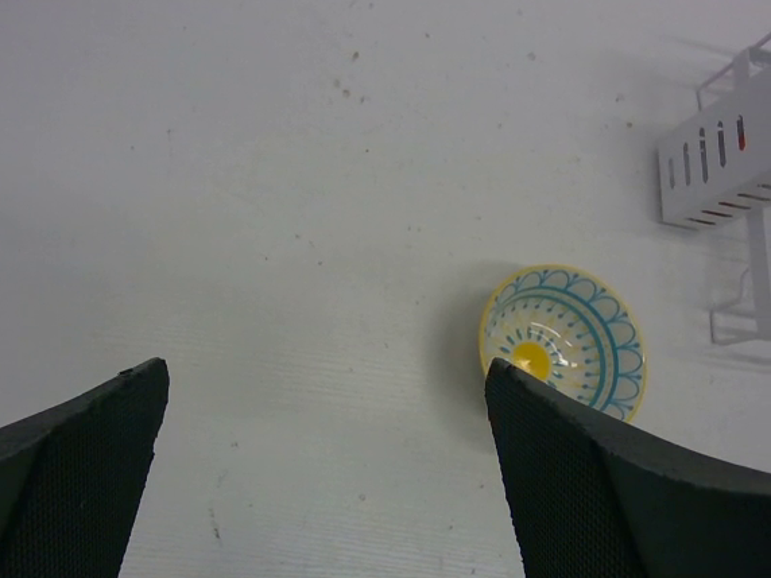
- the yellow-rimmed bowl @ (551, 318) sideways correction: 16.1cm right.
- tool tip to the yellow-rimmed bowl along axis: 17.5cm.
